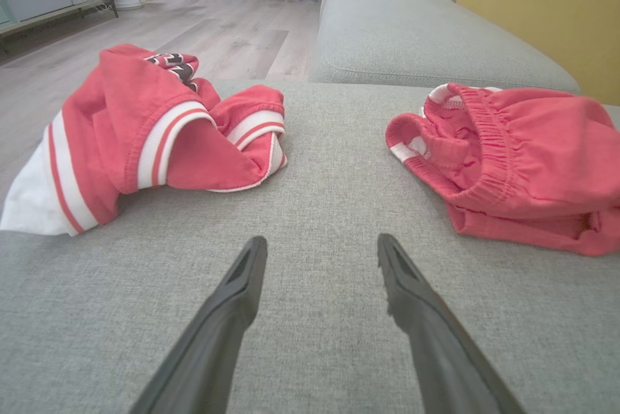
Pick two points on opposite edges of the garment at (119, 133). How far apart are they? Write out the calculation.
Real size ~ 17.2 cm
Endpoints: (31, 157), (279, 91)
Size in the image = sqrt((279 - 31)**2 + (157 - 91)**2) = 257 px
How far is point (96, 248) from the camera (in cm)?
16.9
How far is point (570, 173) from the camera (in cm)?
14.3
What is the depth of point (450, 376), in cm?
5.8
